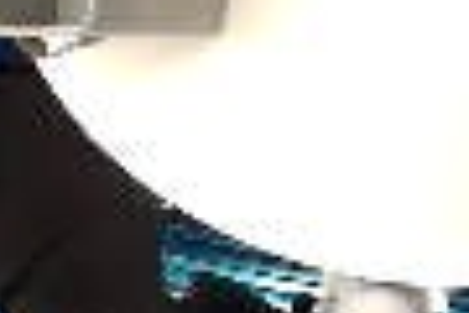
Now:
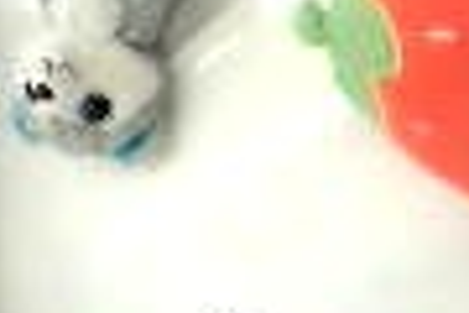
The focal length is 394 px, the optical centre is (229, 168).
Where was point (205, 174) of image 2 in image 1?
out of view
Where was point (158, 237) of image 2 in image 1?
out of view
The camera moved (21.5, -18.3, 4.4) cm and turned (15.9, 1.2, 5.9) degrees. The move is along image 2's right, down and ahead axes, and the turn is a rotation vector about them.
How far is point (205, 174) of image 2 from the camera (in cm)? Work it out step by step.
Same point in image 1: out of view, so can't triangulate
Depth by eye: about 21.5 cm
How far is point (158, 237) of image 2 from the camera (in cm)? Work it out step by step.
Same point in image 1: out of view, so can't triangulate
Depth by eye: about 23.2 cm
